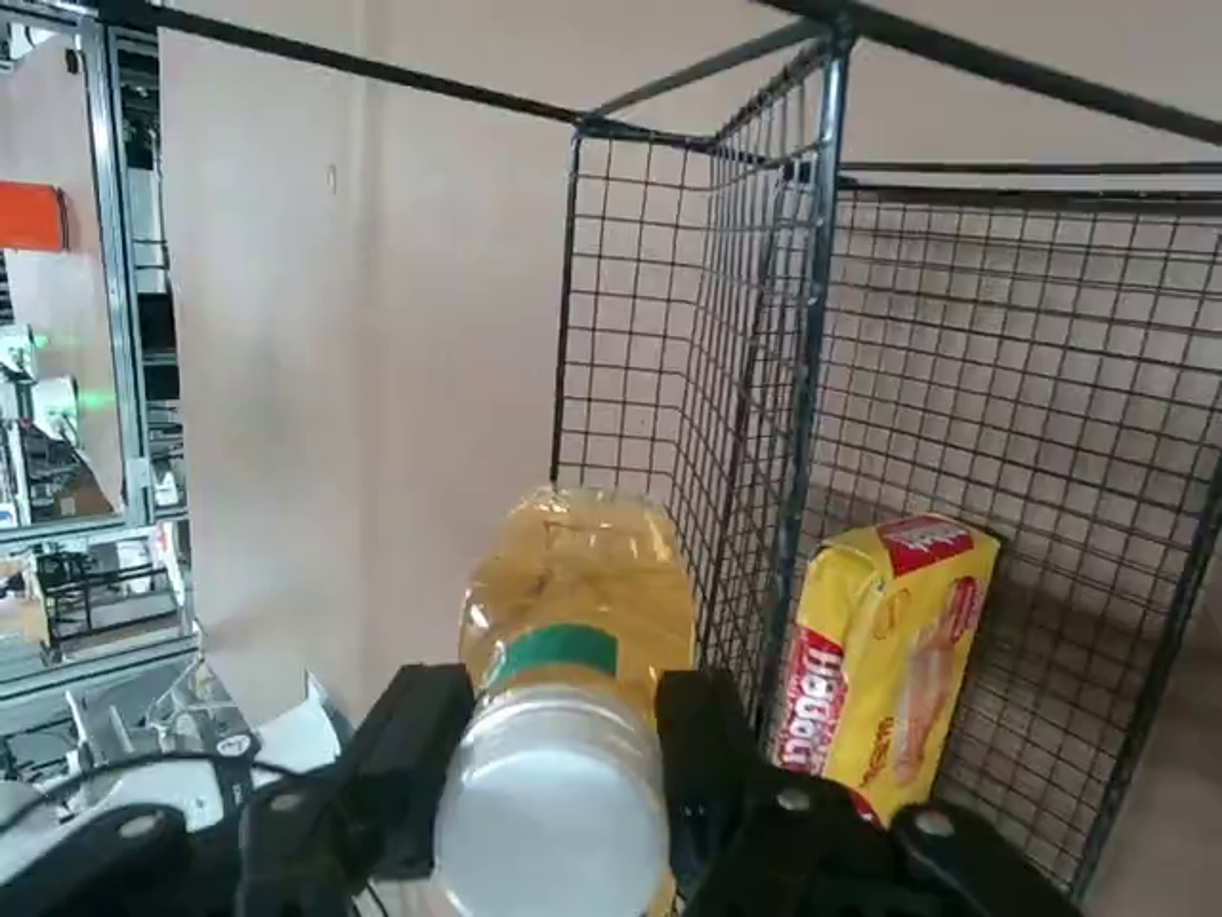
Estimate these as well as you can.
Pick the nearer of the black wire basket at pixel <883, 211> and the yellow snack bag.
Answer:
the yellow snack bag
